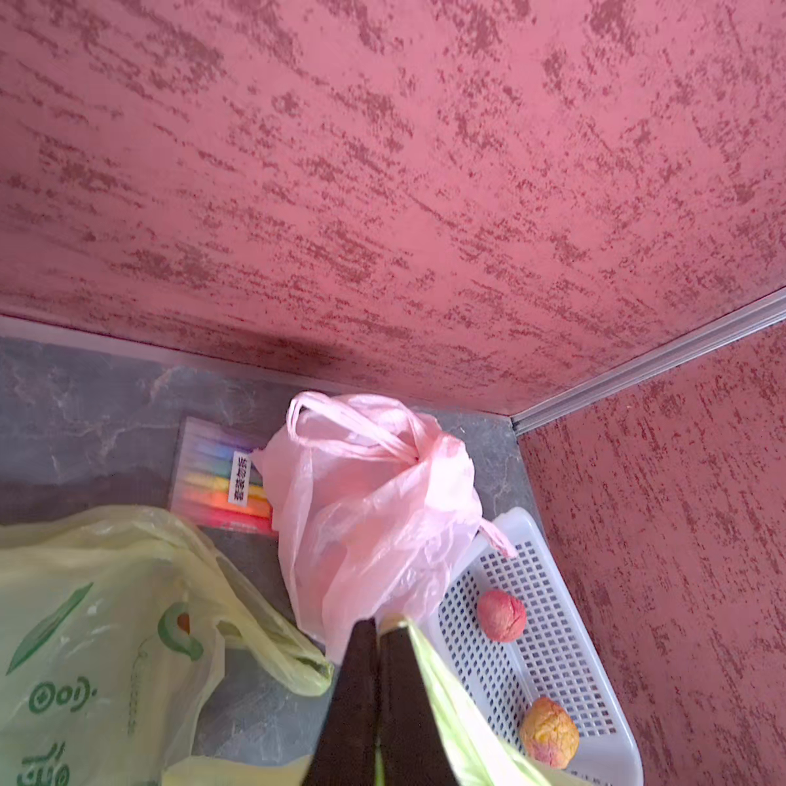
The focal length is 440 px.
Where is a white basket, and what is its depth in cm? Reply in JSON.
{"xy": [550, 664], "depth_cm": 60.7}
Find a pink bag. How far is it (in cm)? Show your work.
Position in the image: (367, 476)
Endpoints: (312, 392), (421, 619)
Apparent size = sqrt((421 - 312)^2 + (619 - 392)^2) = 252 px
True size: about 22.6 cm
Distance = focal length * true size / apparent size = 440 * 22.6 / 252 = 39.5 cm
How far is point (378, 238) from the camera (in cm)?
38.4
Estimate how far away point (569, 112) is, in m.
0.308
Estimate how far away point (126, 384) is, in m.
0.418
